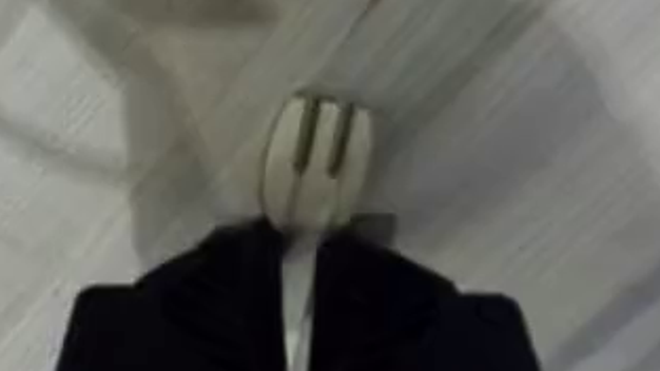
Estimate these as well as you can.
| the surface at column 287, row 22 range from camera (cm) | 18.2 |
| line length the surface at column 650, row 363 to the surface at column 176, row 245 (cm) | 14.4 |
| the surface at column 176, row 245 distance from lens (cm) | 20.6 |
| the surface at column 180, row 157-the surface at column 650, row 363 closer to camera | surface at column 180, row 157 |
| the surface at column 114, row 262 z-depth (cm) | 20.7 |
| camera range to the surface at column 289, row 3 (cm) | 18.0 |
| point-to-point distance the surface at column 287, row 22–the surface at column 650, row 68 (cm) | 8.9 |
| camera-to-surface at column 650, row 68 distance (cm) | 19.3 |
